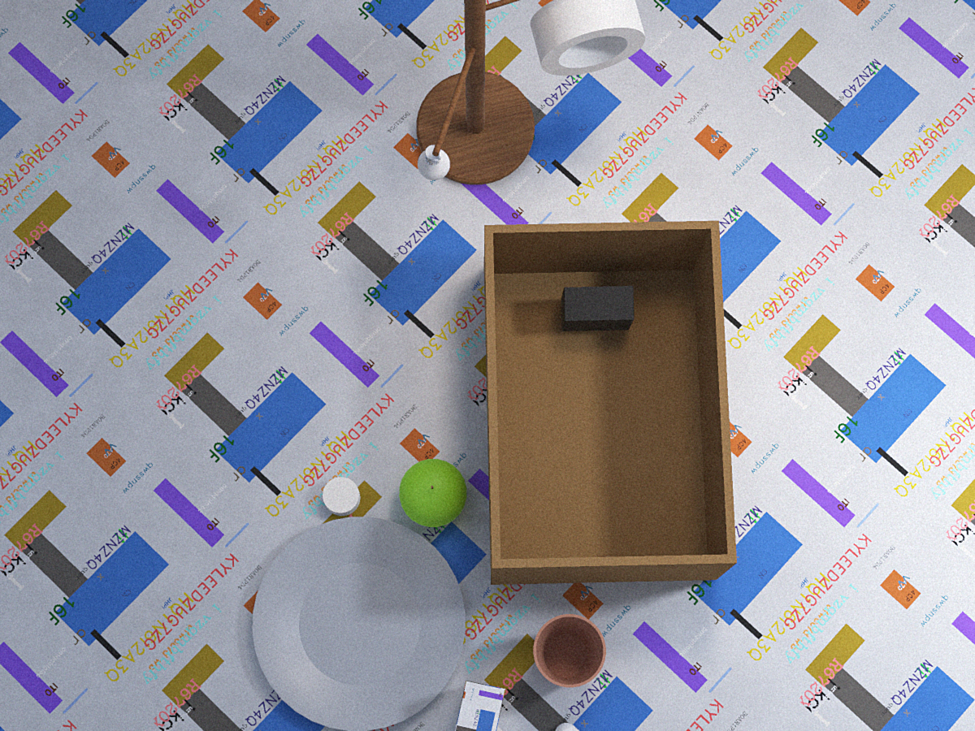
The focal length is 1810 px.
How far is the spot at pixel x=779, y=420 from me, looking through this camera? Use a full sentence. The scene depth at the spot at pixel x=779, y=420 is 2.12m.
Compute the depth of the bulb at x=433, y=164 in camera coordinates. Use a full sentence. Seen from the camera, the bulb at x=433, y=164 lies at a depth of 1.89m.
Given 1m, is the spot at pixel x=897, y=336 nearer the camera than that? Return a boolean. False
depth from camera for the cap at x=341, y=496
Use a full sentence. Relative to the camera, the cap at x=341, y=496 sits at a depth of 2.08m.
So how far away from us is the cup at x=569, y=650 in this picture? Use a full sentence. The cup at x=569, y=650 is at a depth of 2.06m.
Distance of the box at x=597, y=308 from the lens? Use a full sentence. The box at x=597, y=308 is at a depth of 2.07m.
distance from the cup at x=569, y=650 to the box at x=597, y=308? Use a full sentence. The straight-line distance between the cup at x=569, y=650 and the box at x=597, y=308 is 0.39m.
